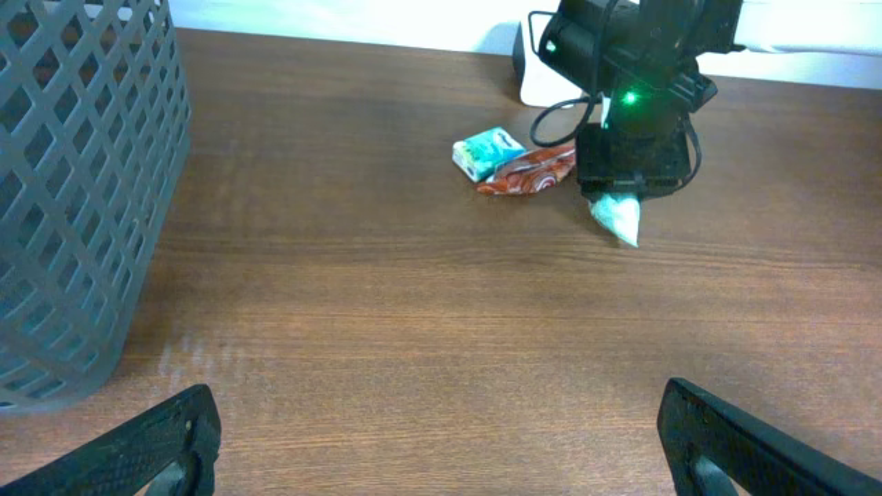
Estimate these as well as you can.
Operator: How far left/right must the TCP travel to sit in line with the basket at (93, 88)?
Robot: left 21.8 cm
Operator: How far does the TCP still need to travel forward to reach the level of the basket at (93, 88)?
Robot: 22.1 cm
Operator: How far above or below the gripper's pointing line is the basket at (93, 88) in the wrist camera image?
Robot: up 4.0 cm
